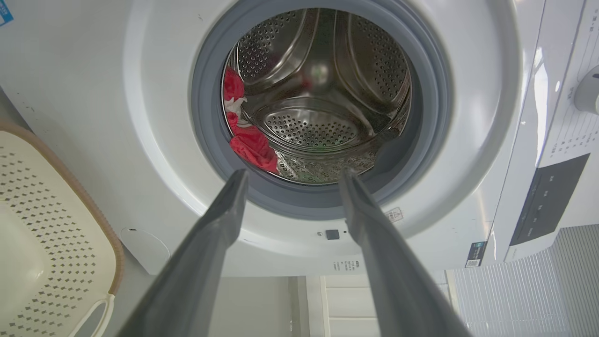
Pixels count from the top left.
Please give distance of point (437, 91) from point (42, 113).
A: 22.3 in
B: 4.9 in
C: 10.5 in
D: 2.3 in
A
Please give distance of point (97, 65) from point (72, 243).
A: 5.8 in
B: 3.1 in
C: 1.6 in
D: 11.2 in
D
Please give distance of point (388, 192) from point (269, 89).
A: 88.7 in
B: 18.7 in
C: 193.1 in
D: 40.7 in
B
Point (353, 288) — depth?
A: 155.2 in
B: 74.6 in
B
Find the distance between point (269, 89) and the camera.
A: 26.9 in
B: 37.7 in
A
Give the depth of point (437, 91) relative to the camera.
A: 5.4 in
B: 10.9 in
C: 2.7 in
B
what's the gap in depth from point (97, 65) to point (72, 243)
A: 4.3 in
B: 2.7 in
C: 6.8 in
B
